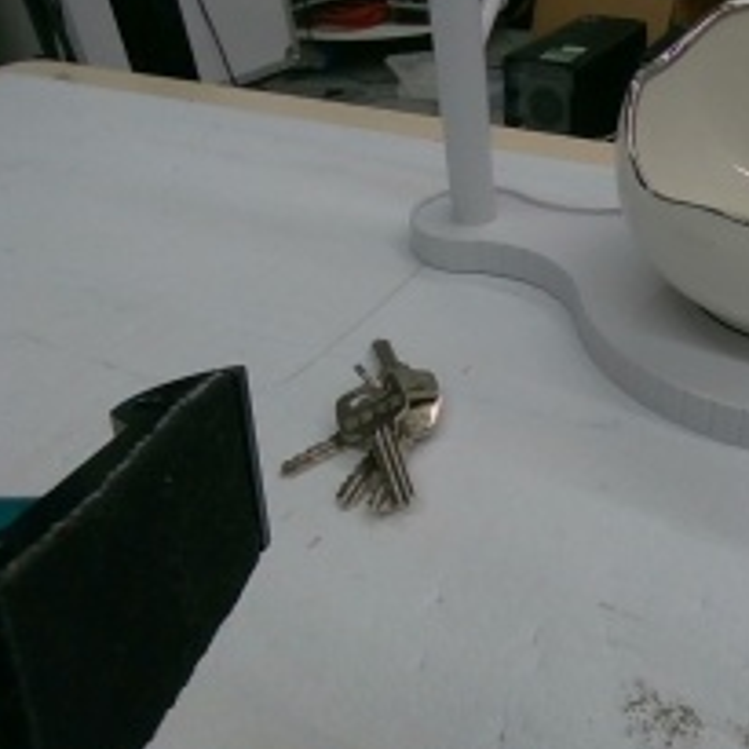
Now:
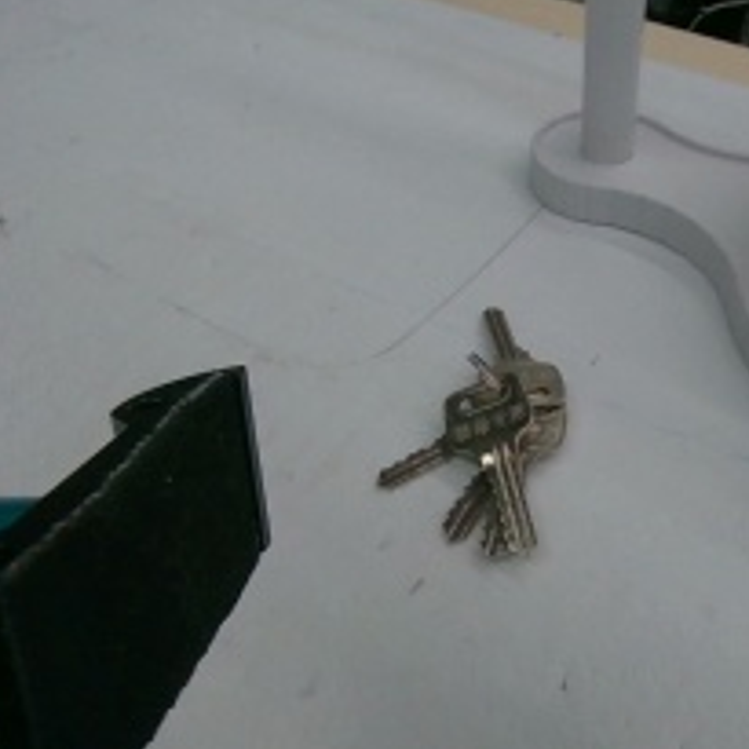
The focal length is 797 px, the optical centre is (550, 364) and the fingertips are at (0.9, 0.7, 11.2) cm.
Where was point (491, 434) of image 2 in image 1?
[375, 420]
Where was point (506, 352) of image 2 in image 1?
[388, 365]
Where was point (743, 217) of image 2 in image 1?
[586, 251]
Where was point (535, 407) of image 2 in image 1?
[411, 398]
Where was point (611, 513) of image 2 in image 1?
[480, 474]
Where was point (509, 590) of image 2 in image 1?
[393, 537]
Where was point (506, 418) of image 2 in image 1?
[386, 406]
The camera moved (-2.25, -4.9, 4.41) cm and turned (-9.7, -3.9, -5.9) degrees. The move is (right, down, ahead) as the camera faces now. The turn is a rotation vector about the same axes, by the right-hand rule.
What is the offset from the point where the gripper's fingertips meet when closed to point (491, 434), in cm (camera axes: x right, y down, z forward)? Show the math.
Same point in image 1: (375, 420)
Lens distortion: small
Corrected for the turn = (375, 420) rotated by (9.7, 3.9, 5.9) degrees = (433, 270)
Parallax in y = 270 − 434 = -164 px
Pixels from centre = 270 − 364 = -94 px
Depth = (focal length × move down − pixels from centre × move ahead) ÷ parallax = (797 × (-4.9) − (-94) × 4.41) ÷ (-164) = (-3905.3 − (-414.54)) ÷ (-164) = -3490.76 ÷ (-164) = 21.3 cm
Right of the camera = (x − centre x) × depth ÷ focal length = (491 − 550) × 21.3 ÷ 797 = -1.6 cm
Down from the camera = (y − centre y) × depth ÷ focal length = (434 − 364) × 21.3 ÷ 797 = 1.9 cm
Offset = (right, down, depth) − fingertips = (-1.6, 1.9, 21.3) − (0.9, 0.7, 11.2) = (-2.5, 1.2, 10.1) cm
Would closing now pinch that exact spot? no
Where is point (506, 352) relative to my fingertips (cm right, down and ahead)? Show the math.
Same point in image 1: (388, 365)
Lens distortion: small
Corrected for the turn = (388, 365) rotated by (9.7, 3.9, 5.9) degrees = (449, 216)
Parallax in y = 216 − 352 = -136 px
Pixels from centre = 216 − 364 = -148 px
Depth = (focal length × move down − pixels from centre × move ahead) ÷ parallax = (797 × (-4.9) − (-148) × 4.41) ÷ (-136) = (-3905.3 − (-652.68)) ÷ (-136) = -3252.62 ÷ (-136) = 23.9 cm
Right of the camera = (x − centre x) × depth ÷ focal length = (506 − 550) × 23.9 ÷ 797 = -1.3 cm
Down from the camera = (y − centre y) × depth ÷ focal length = (352 − 364) × 23.9 ÷ 797 = -0.4 cm
Offset = (right, down, depth) − fingertips = (-1.3, -0.4, 23.9) − (0.9, 0.7, 11.2) = (-2.2, -1.1, 12.7) cm
Would closing now pinch that exact spot? no
